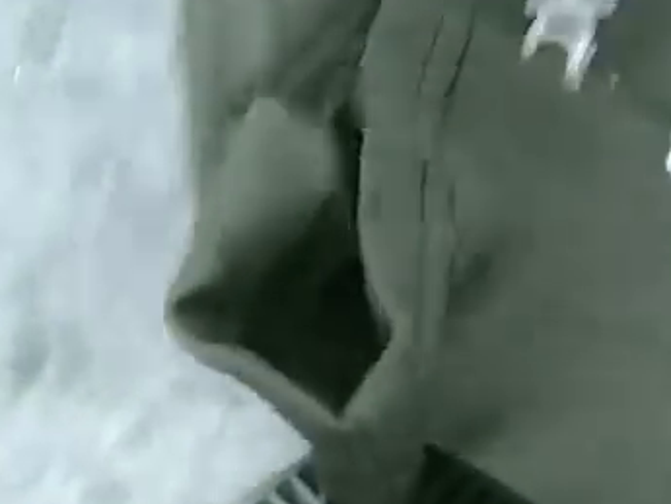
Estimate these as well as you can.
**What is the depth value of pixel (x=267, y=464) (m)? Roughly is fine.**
0.20 m

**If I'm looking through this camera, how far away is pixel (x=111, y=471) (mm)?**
206 mm

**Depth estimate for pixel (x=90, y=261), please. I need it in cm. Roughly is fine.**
19 cm

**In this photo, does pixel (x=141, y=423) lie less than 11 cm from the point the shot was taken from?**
no

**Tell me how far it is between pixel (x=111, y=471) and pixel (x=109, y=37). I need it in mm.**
96 mm

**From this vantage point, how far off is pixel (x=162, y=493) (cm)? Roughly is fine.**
21 cm

